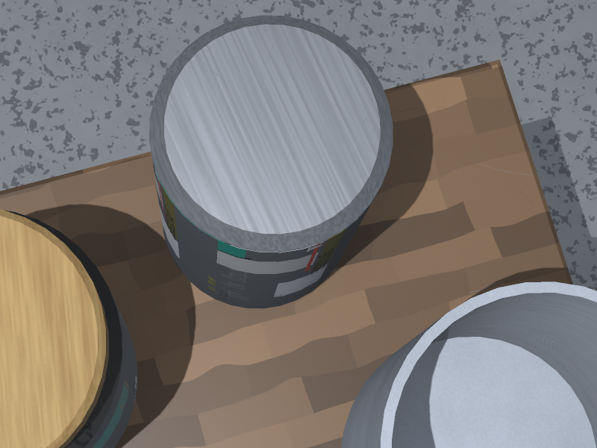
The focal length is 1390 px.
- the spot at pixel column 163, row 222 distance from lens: 44.0 centimetres
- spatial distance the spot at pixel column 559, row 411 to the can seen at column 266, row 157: 17.0 centimetres
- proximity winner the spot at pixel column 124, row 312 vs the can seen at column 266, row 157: The can seen at column 266, row 157
